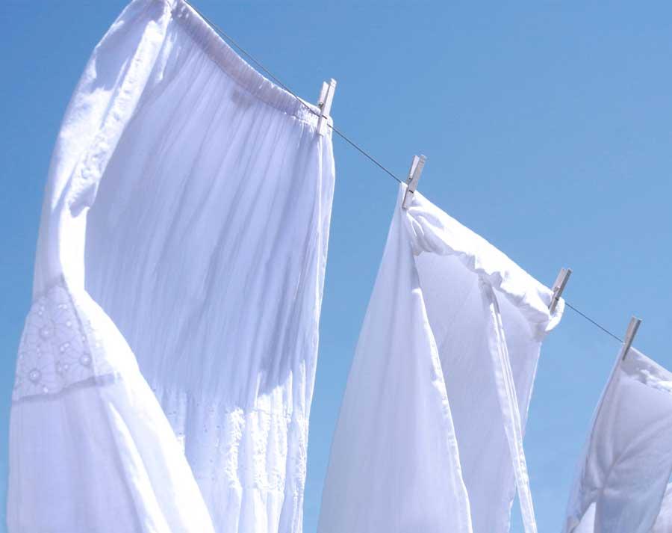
Depth estimate for the white clothespin at pixel x=325, y=105, please. Answer: roughly 5.9 feet
